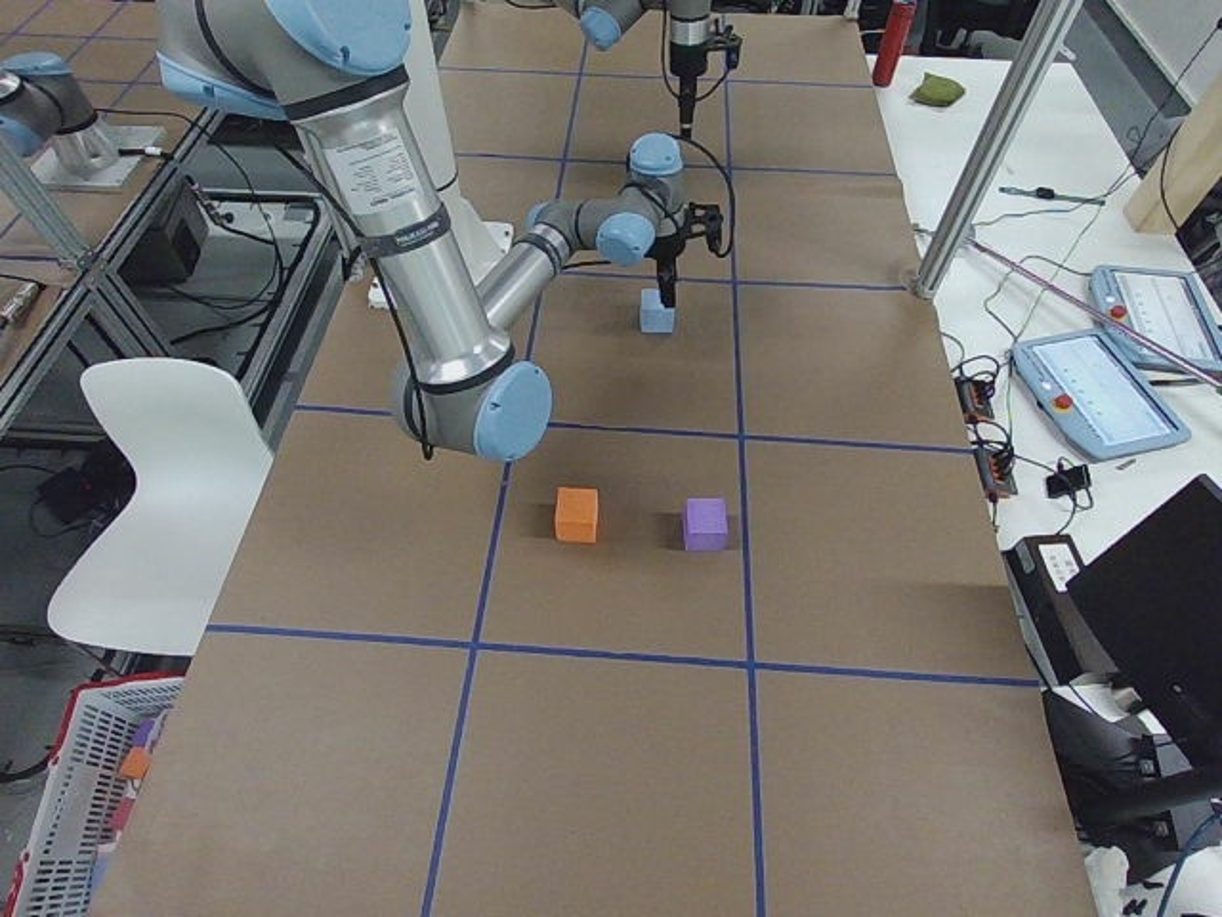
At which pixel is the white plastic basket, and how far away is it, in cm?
(73, 831), 150.5 cm
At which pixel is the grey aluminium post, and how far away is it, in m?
(1003, 134), 1.137 m
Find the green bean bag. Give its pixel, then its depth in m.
(934, 88), 2.038 m
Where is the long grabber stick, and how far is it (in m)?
(993, 255), 1.660 m
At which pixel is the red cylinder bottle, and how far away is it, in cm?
(898, 29), 197.0 cm
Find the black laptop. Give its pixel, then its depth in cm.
(1150, 602), 87.5 cm
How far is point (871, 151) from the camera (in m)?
1.729
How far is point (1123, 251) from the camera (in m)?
1.683
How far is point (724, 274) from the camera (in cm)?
147.9
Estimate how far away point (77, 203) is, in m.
1.641
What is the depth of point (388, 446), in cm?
122.2
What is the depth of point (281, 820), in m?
0.891
